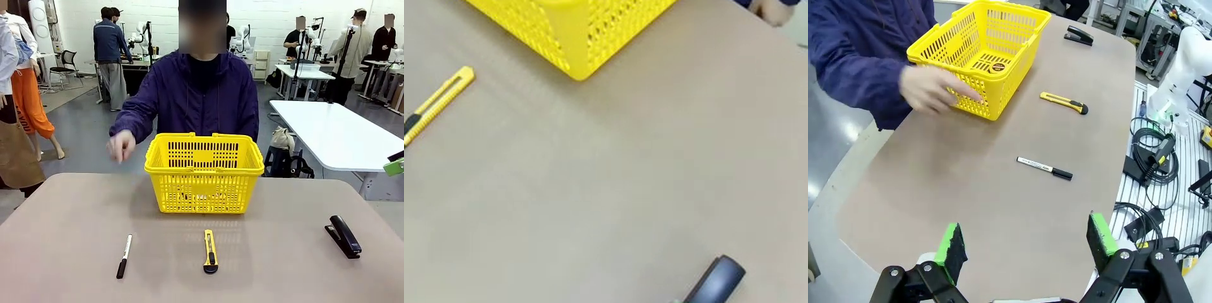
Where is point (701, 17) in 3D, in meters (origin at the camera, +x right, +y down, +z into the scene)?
(0.127, -0.172, 0.590)

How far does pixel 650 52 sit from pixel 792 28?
4.514 ft

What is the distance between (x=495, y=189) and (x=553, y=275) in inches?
4.56

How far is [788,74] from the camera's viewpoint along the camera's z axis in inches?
21.53

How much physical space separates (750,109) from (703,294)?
0.232 m

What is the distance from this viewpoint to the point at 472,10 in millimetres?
622

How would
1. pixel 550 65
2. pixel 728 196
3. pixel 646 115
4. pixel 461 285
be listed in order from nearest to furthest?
pixel 461 285 → pixel 728 196 → pixel 646 115 → pixel 550 65

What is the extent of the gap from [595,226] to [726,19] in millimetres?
318

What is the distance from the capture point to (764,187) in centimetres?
48.9

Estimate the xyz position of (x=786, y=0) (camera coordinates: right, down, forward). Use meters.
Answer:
(0.302, -0.245, 0.713)

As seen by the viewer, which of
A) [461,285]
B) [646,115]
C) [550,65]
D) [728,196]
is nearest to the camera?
[461,285]

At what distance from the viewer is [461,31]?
1.988 feet

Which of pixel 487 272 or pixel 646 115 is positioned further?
pixel 646 115

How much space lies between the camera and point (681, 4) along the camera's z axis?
0.600 m

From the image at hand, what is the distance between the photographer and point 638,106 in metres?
0.538

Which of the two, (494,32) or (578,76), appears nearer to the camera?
(578,76)

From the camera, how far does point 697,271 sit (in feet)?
1.494

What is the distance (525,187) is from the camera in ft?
1.651

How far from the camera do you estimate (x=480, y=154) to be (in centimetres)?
52.3

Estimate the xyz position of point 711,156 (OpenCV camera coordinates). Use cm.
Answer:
(11.5, 0.4, 50.7)

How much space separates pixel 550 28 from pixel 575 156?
5.55 inches

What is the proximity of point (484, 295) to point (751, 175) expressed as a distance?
0.307 meters
